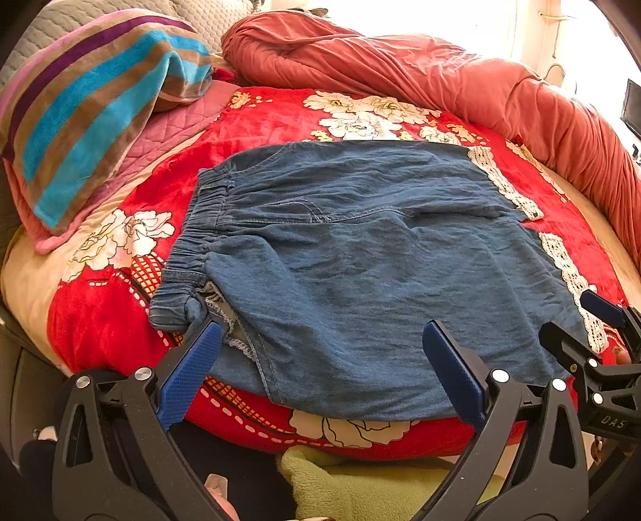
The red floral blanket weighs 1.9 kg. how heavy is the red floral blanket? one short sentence The red floral blanket weighs 1.9 kg.
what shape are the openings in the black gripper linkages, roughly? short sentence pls They're roughly triangular, framed by the black arms.
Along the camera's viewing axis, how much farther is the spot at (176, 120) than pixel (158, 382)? 34.0 centimeters
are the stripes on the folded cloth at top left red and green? No, they're brown, blue and purple.
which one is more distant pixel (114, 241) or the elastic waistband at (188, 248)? Pixel (114, 241)
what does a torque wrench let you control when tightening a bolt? How much torque is applied
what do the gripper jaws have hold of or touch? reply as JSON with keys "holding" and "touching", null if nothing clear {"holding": null, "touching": null}
